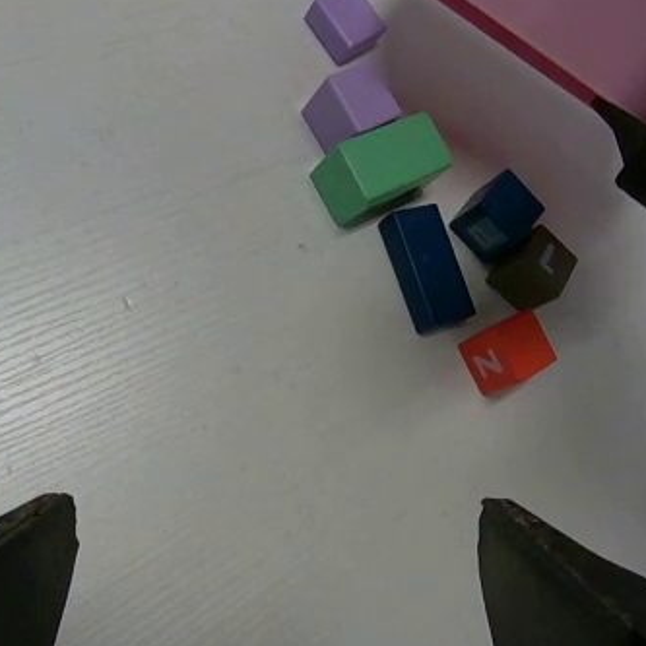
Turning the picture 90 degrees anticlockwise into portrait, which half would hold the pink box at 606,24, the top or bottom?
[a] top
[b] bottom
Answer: a
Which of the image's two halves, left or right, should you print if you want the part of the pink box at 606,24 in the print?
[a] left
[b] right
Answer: b
